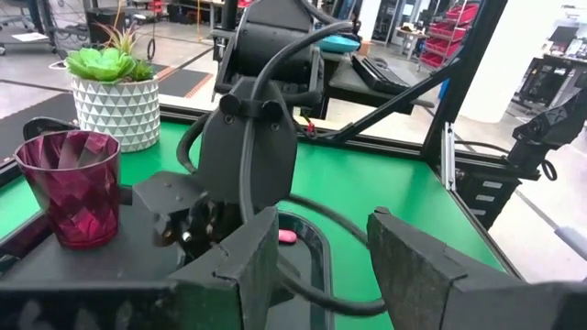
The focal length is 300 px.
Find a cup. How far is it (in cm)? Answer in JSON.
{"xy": [68, 160], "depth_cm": 37.4}
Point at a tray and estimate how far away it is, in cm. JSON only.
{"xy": [38, 261], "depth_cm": 33.4}
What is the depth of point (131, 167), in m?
0.546
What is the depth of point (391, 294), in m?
0.084
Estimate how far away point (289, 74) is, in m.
0.253
